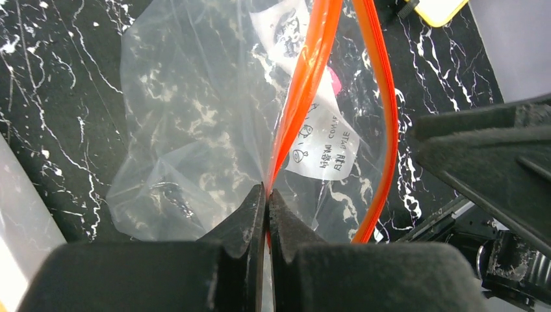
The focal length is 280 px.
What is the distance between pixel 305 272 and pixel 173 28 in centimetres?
35.4

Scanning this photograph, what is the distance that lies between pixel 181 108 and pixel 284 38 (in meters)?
0.17

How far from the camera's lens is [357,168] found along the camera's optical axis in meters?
0.40

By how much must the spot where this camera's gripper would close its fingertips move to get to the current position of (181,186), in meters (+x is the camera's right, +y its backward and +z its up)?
(-0.100, -0.172, -0.014)

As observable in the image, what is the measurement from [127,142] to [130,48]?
105 mm

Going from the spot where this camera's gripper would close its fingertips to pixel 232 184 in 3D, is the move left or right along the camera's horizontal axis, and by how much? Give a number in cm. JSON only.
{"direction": "left", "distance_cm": 4.3}

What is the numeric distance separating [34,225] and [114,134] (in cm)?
11.2

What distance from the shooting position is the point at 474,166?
0.12 meters

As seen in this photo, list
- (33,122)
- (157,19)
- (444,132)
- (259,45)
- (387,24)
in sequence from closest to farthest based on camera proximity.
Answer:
(444,132)
(33,122)
(157,19)
(259,45)
(387,24)

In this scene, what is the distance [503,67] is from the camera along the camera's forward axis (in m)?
0.50

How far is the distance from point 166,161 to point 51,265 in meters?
0.30

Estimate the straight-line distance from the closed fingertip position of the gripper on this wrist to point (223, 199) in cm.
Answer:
19.7

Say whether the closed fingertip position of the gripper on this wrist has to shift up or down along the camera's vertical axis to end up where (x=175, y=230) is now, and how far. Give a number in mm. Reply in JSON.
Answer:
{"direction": "down", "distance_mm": 63}

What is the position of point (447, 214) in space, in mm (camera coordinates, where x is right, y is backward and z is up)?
(283, -445, -89)

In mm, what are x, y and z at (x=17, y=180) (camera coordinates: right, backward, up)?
(-219, -240, -19)

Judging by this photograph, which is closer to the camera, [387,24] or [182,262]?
[182,262]

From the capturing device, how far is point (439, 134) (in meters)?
0.17

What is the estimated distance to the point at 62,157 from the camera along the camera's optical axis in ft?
0.94

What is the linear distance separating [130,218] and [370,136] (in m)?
0.34

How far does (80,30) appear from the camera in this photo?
0.967 ft

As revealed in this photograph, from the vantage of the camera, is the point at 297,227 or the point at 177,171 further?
the point at 177,171

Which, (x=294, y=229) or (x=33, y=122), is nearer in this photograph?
(x=294, y=229)

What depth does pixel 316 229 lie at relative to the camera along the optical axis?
1.226ft

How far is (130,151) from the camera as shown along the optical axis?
0.31 meters

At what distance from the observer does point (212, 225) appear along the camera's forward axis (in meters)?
0.33

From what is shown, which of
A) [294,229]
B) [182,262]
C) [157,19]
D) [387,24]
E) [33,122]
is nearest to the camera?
[182,262]

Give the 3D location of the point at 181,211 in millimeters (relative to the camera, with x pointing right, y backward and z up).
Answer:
(-102, -321, -60)
